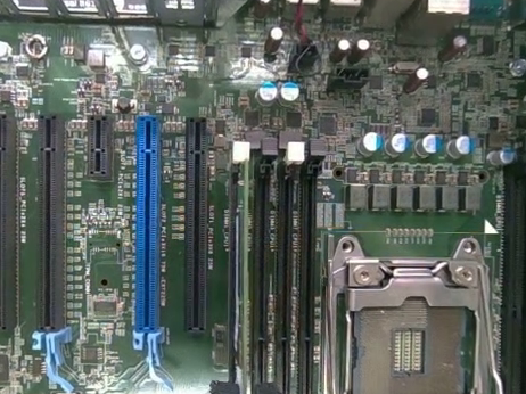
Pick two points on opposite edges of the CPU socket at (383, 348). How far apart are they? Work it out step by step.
True span ≈ 7.7 cm
Edge pixels: (322, 347), (493, 350)
Span in the image = sqrt((493 - 322)^2 + (350 - 347)^2) = 171 px
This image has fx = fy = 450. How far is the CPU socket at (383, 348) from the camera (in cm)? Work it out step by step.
Distance from the camera = focal length * true span / span in the image = 450 * 7.7 / 171 = 20.3 cm
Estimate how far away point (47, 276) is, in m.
0.190
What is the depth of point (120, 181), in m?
0.194
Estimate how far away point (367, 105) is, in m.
0.199
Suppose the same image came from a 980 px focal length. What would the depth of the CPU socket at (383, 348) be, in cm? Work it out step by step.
Distance from the camera = focal length * true span / span in the image = 980 * 7.7 / 171 = 44.1 cm
